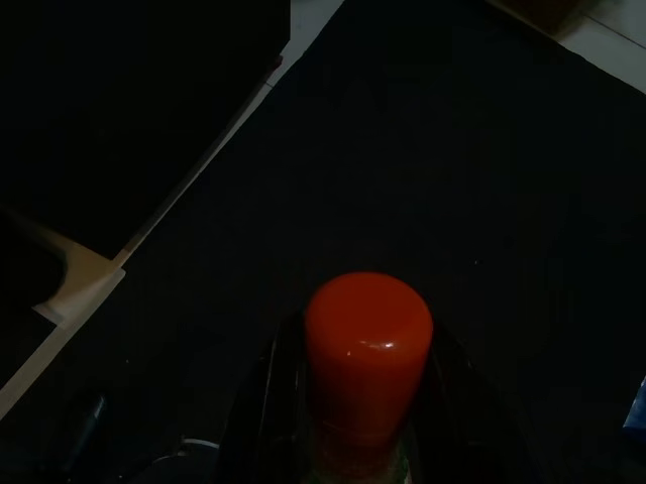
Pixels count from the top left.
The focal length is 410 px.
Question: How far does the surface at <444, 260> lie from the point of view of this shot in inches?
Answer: 25 inches.

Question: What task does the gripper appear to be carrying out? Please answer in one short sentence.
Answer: The gripper appears to be grasping or handling an object with a red top.

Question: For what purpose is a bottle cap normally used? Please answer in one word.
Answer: Sealing

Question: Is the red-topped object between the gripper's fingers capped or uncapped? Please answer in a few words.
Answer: Capped

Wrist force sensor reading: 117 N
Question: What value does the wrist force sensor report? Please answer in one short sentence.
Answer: The wrist force sensor reports 117 N.

